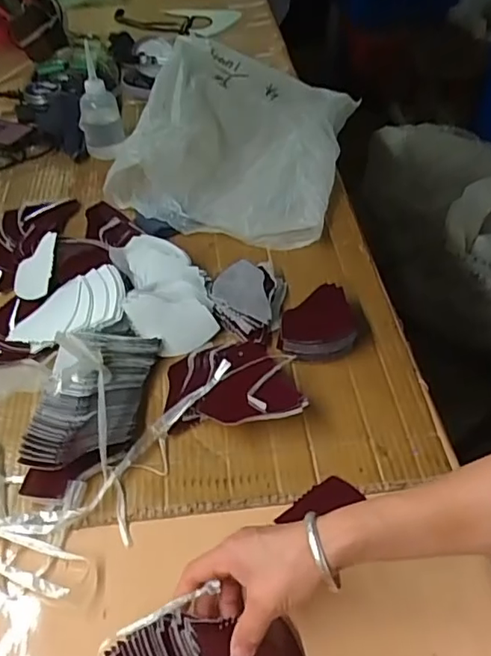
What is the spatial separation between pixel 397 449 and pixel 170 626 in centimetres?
27.1

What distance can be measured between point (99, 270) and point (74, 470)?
25.2 centimetres

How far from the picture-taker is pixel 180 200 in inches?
31.62

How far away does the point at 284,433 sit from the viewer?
57.4 cm

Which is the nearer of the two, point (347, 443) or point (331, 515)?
point (331, 515)

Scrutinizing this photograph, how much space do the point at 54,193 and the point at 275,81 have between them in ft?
1.518

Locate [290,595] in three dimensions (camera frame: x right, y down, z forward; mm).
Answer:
(32, 193, 399)

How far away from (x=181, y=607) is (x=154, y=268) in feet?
1.254

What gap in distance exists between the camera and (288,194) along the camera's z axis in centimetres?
83.0

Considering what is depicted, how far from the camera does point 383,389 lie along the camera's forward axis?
2.002 ft

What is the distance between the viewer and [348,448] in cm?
56.3

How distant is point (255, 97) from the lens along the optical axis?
1.016 metres

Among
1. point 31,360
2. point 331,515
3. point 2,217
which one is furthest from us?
point 2,217

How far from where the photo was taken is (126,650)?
1.371ft

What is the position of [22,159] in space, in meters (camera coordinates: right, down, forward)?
(-0.370, -0.278, 0.916)

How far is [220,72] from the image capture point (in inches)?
39.46

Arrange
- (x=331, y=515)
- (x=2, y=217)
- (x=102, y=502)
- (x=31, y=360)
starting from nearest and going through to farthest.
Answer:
1. (x=331, y=515)
2. (x=102, y=502)
3. (x=31, y=360)
4. (x=2, y=217)

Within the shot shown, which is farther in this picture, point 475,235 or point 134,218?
point 475,235

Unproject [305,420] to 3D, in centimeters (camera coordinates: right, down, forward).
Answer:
(6.2, 9.6, 57.7)

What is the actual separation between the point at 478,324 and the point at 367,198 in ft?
1.520

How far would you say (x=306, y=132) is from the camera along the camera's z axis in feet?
3.090

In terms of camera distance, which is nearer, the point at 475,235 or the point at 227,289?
the point at 227,289

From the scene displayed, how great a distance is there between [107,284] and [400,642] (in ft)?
1.528
